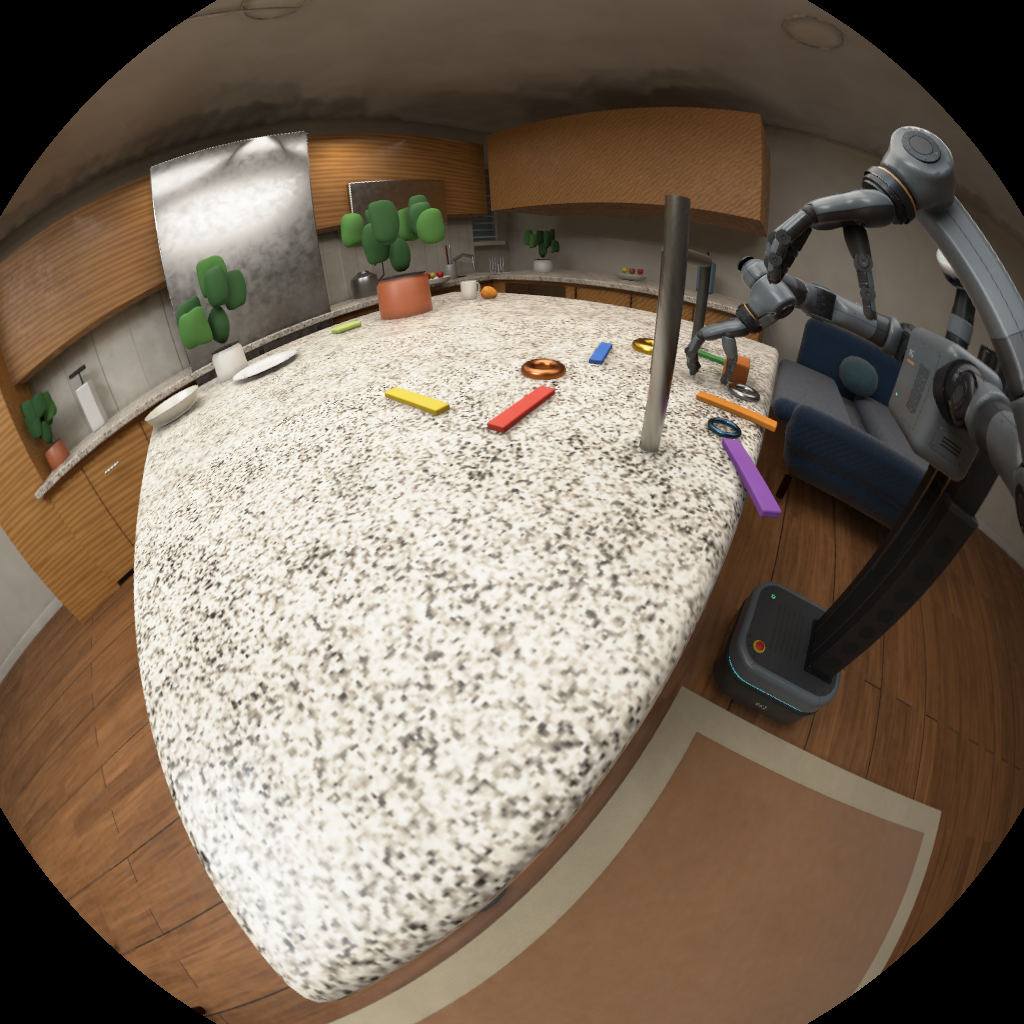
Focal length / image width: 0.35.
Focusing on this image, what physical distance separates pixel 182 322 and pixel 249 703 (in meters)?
1.341

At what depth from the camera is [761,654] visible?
0.876 m

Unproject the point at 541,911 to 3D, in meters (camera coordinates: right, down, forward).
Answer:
(0.082, 1.114, 0.535)

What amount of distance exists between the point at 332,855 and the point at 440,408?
559 millimetres

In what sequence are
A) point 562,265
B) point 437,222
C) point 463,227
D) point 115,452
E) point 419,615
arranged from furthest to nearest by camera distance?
point 562,265, point 463,227, point 115,452, point 437,222, point 419,615

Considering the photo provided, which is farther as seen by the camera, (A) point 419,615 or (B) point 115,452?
(B) point 115,452

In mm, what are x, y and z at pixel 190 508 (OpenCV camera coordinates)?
(-513, -6, 405)

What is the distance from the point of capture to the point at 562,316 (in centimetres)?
111.2

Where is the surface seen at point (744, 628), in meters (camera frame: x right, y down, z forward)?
(0.767, 0.384, 0.959)

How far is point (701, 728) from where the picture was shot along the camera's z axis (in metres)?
0.926

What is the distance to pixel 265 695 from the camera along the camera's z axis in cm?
21.4

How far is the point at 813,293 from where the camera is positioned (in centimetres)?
51.3

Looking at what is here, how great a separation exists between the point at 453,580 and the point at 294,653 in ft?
0.514

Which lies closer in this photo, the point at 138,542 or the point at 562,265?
the point at 138,542

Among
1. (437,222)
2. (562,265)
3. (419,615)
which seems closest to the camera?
(419,615)

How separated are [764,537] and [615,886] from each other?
5.625 feet

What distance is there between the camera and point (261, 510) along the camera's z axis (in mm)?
389

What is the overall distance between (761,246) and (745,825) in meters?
3.921

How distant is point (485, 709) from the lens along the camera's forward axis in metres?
0.218

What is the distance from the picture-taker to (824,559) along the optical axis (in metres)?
1.405

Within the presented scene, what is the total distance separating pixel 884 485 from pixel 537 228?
4232mm

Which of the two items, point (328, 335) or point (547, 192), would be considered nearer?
point (328, 335)

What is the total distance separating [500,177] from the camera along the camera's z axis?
7.165 feet
